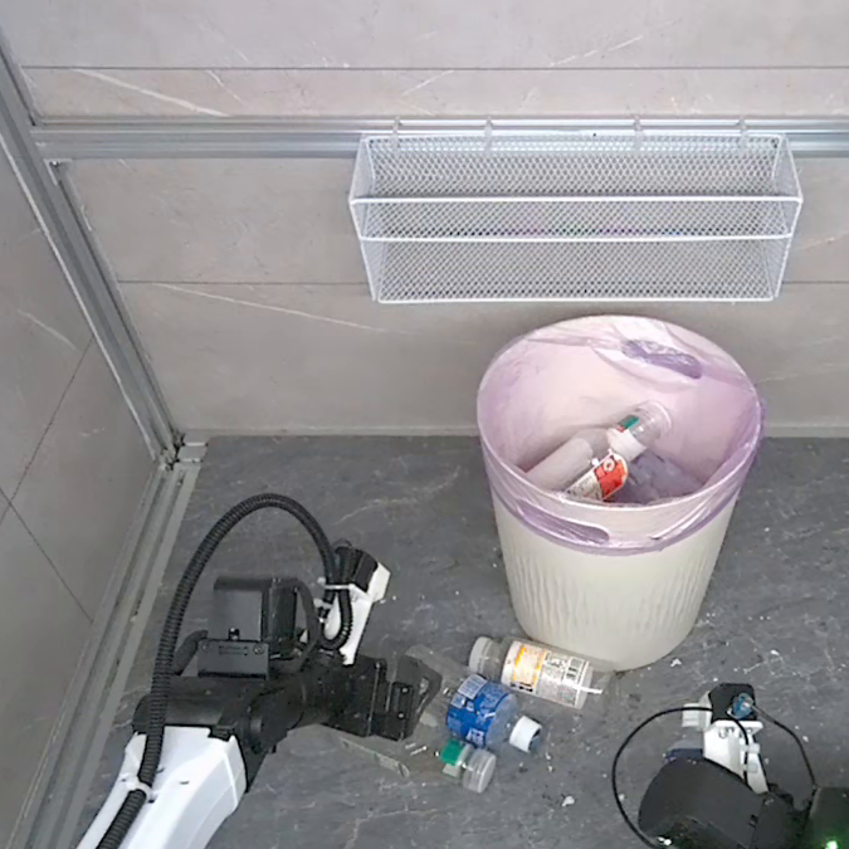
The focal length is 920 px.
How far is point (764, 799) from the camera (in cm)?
60.4
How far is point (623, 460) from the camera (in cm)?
94.2
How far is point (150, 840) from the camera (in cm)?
49.4
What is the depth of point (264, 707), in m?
0.60
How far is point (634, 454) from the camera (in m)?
0.97
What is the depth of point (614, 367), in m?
0.96
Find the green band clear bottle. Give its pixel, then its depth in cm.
(477, 769), 88.6 cm
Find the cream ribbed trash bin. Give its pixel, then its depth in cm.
(647, 609), 90.0 cm
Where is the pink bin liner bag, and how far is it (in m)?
(596, 430), 0.979 m
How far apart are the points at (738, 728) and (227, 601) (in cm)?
39.2
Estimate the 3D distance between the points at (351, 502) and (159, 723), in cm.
60.4
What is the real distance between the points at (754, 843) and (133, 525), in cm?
94.2
